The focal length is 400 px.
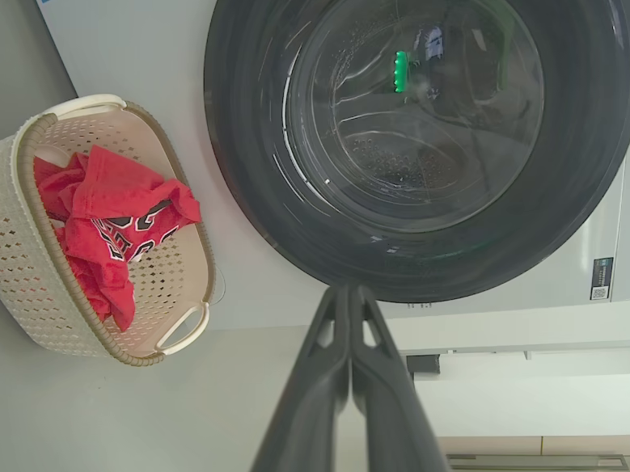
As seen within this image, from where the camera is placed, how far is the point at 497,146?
1.514 feet

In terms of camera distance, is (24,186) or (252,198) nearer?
(24,186)

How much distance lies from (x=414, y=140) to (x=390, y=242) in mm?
135

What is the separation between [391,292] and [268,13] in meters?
0.35

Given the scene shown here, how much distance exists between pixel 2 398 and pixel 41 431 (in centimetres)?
7.1

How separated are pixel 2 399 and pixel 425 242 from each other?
0.52 m

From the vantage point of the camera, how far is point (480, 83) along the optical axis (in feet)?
1.47

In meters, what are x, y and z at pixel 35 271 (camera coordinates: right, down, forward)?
(-0.241, 0.031, 0.351)

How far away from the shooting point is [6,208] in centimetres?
33.3

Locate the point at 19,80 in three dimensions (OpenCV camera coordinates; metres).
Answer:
(-0.352, -0.186, 0.489)

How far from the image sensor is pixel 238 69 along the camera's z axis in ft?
1.47

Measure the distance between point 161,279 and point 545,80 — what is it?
0.53 metres

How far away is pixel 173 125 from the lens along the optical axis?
0.51 meters

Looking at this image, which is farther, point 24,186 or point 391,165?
point 391,165

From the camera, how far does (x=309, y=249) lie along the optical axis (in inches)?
20.17

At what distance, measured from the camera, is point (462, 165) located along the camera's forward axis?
48.7 cm

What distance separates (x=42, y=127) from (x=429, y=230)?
0.41 metres

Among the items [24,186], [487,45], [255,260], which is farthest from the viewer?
[255,260]

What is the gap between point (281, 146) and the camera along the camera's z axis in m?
0.49

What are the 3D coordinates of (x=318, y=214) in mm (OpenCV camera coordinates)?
(6, -27, 510)

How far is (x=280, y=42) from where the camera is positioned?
0.45m

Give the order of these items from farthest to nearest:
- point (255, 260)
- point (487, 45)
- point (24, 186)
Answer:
point (255, 260)
point (487, 45)
point (24, 186)
